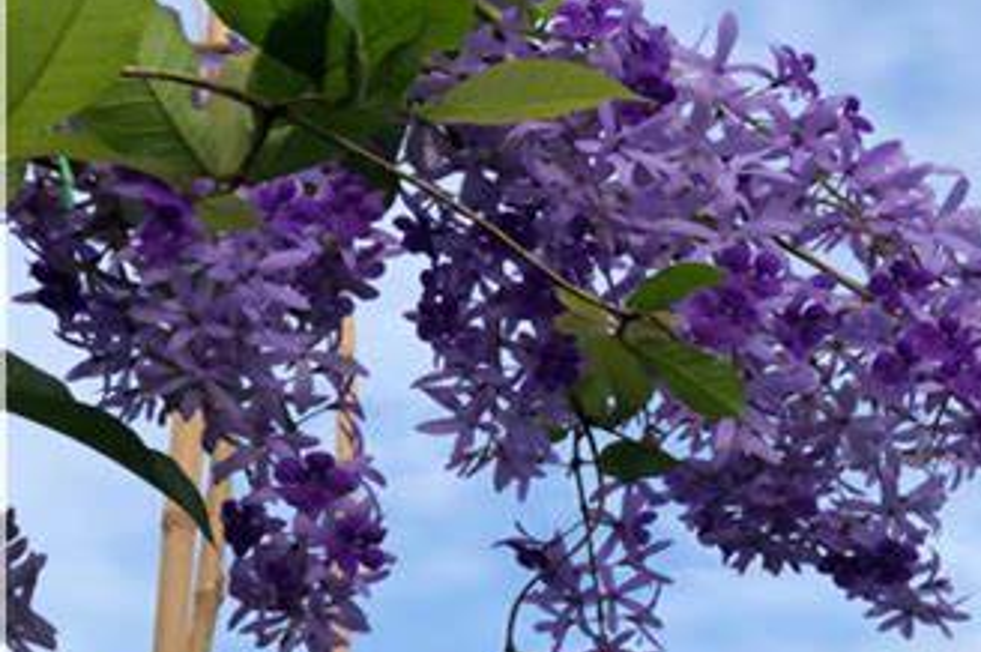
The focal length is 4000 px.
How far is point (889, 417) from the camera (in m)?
1.227
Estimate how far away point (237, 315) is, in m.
1.120
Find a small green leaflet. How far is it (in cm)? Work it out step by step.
Pixel: (524, 94)
Endpoints: (420, 109), (635, 94)
Span in pixels = sqrt((635 - 420)^2 + (109 - 94)^2) = 216 px
Real span: about 6.0 cm
Distance = focal length * real span / span in pixels = 4000 * 6.0 / 216 = 111.1 cm
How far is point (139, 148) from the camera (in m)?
1.115
